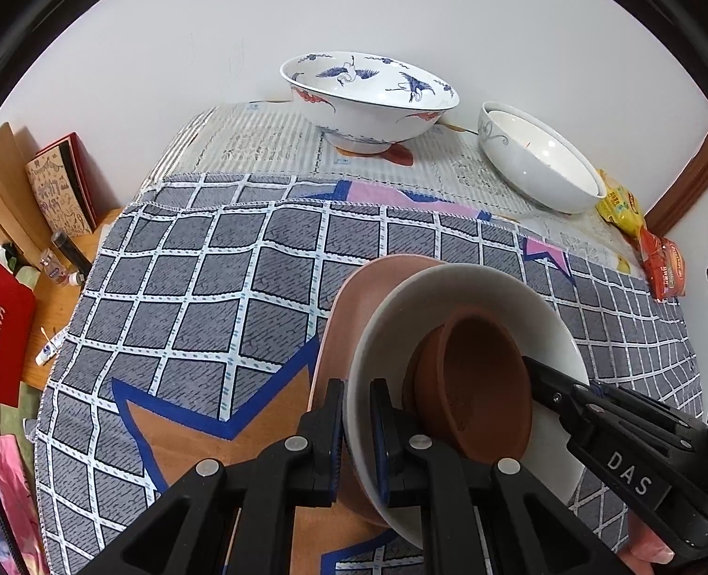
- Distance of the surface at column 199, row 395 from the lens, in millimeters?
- approx. 121 mm
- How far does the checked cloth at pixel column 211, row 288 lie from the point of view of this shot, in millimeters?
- approx. 163 mm
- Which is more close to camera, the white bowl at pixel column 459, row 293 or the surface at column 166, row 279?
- the white bowl at pixel column 459, row 293
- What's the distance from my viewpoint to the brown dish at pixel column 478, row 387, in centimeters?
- approx. 12.0 cm
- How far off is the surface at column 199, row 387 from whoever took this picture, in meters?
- approx. 0.124 m
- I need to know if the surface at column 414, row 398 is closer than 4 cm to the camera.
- no
